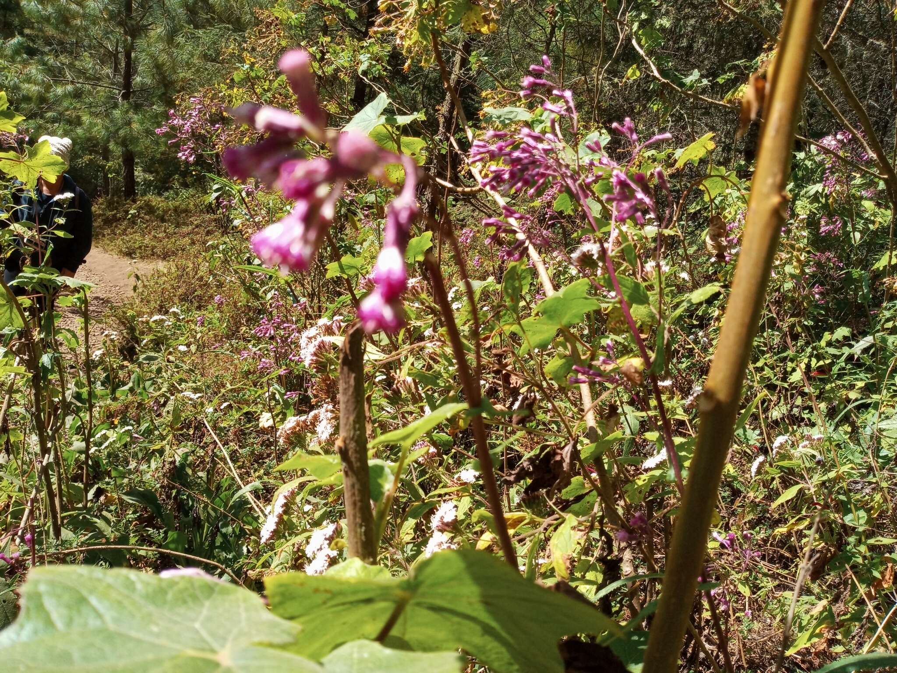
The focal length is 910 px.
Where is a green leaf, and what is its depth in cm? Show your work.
Pixel: (419, 426)
Opposite edges: (371, 448), (466, 403)
Size in pixels = sqrt((466 - 371)^2 + (448 - 403)^2) = 105 px
Actual size: about 8.7 cm
Distance = focal length * actual size / size in pixels = 910 * 8.7 / 105 = 75.4 cm
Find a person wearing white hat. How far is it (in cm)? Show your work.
Pixel: (52, 221)
Opposite edges: (23, 292), (70, 141)
Size in pixels = sqrt((70 - 23)^2 + (292 - 141)^2) = 158 px
Actual size: about 86.4 cm
Distance = focal length * actual size / size in pixels = 910 * 86.4 / 158 = 497.6 cm
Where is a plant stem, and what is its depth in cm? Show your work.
Pixel: (474, 407)
Opposite edges: (429, 254), (515, 569)
Size in pixels = sqrt((515 - 429)^2 + (569 - 254)^2) = 327 px
Actual size: about 27.5 cm
Distance = focal length * actual size / size in pixels = 910 * 27.5 / 327 = 76.5 cm
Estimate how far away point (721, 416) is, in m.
0.679
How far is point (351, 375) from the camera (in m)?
0.755
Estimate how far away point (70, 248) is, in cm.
521.5
